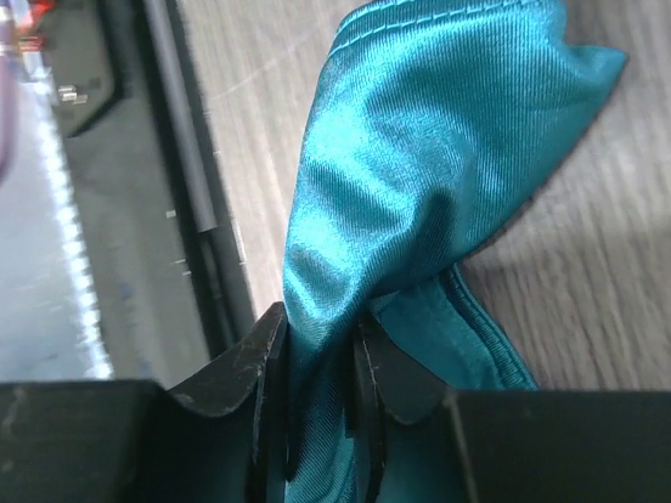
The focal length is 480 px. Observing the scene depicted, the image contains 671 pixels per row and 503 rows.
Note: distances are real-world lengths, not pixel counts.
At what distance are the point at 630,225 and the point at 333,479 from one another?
94 mm

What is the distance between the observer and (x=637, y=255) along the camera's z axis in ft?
0.331

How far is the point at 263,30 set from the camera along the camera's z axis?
0.543 feet

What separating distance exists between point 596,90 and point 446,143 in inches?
1.22

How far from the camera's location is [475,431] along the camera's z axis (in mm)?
33

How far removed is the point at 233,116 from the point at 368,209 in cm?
9.7

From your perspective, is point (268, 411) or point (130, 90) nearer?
point (268, 411)

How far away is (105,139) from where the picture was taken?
0.250 metres

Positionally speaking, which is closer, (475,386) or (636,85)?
(636,85)

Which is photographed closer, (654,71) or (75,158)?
(654,71)

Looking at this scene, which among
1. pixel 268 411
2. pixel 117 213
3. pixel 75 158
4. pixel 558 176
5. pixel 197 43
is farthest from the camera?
pixel 75 158

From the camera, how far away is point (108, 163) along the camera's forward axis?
25.1 cm

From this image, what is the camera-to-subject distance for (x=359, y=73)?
109mm

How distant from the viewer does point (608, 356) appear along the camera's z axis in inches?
4.21

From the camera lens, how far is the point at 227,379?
0.278 feet

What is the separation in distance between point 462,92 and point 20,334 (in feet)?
1.429

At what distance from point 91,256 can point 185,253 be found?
0.096m

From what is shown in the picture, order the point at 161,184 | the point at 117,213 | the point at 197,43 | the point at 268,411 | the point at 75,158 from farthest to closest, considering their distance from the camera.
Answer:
the point at 75,158, the point at 117,213, the point at 161,184, the point at 197,43, the point at 268,411

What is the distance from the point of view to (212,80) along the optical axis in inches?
7.38

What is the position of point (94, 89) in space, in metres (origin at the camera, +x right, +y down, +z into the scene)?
(-0.124, -0.083, 0.243)

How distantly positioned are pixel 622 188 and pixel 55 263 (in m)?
0.337

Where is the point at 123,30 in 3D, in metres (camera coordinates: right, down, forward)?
(-0.101, -0.105, 0.225)

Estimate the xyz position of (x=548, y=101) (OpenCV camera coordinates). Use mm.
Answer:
(44, -31, 98)
